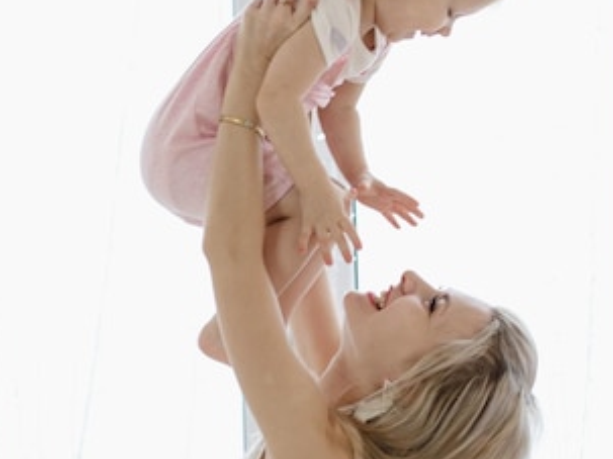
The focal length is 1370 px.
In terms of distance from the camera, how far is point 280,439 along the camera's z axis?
158 centimetres

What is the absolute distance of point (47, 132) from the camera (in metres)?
2.71

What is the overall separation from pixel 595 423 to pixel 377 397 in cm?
111

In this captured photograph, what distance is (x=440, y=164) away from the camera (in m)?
2.59

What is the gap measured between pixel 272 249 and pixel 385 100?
3.29 feet

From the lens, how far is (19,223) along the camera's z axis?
108 inches

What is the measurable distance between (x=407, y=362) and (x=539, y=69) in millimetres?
1063

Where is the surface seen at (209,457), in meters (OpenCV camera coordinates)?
(-0.19, 0.45, 2.73)

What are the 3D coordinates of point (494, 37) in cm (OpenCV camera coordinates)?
(35, -36, 256)

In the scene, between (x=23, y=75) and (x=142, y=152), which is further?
(x=23, y=75)

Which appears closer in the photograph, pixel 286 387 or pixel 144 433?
pixel 286 387

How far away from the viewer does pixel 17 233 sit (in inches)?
108

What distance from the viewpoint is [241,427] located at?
270 cm

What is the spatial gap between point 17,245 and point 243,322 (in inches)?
51.2

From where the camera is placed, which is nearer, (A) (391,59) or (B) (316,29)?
(B) (316,29)

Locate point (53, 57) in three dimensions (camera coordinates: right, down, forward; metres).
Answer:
(-0.50, -0.34, 2.69)

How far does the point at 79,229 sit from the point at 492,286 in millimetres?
815

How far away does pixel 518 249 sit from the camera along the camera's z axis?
2.58m

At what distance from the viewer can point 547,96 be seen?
8.35ft

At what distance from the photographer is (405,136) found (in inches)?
102

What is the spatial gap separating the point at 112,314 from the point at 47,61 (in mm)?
513
